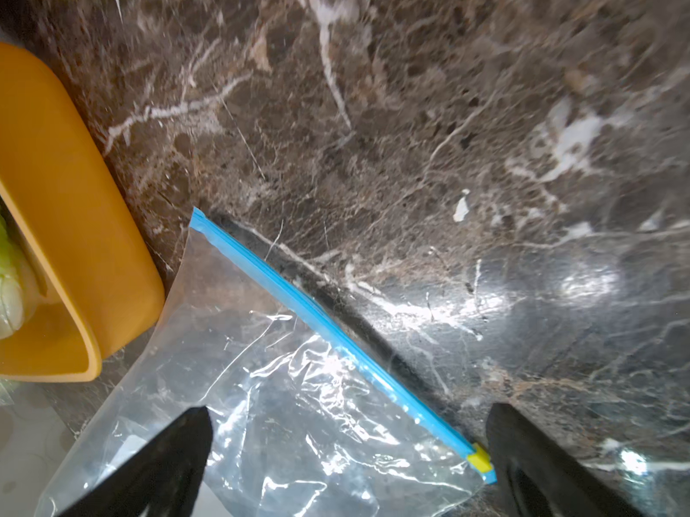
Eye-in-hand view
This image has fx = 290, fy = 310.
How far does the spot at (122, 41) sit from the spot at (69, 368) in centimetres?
25.2
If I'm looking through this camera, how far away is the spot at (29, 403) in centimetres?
62.4
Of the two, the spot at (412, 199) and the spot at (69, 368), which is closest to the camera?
spot at (412, 199)
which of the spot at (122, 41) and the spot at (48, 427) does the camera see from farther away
spot at (48, 427)
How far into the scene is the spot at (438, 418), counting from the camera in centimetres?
18.4
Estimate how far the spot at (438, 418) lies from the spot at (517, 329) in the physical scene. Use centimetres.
7.6
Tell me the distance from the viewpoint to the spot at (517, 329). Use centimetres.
14.8
